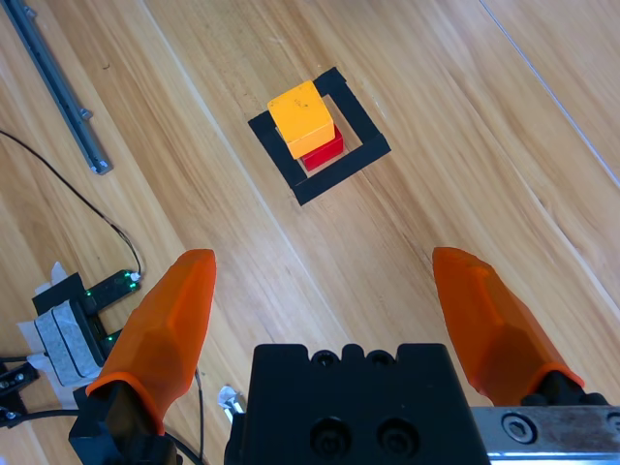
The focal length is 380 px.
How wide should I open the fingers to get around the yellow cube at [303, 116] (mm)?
41
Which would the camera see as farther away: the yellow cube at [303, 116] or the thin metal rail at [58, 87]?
thin metal rail
